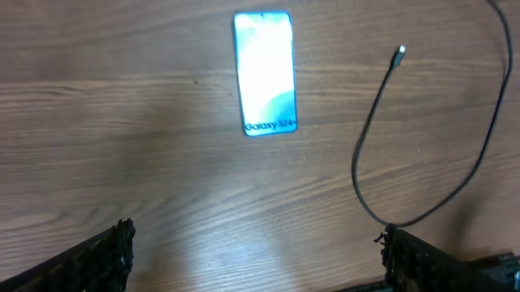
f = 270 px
Prompt: I want to know the distance between the gripper fingertips and the phone at pixel (264, 49). Give it in millimeters. Reply in plain English.
Response: Roughly 292 mm.

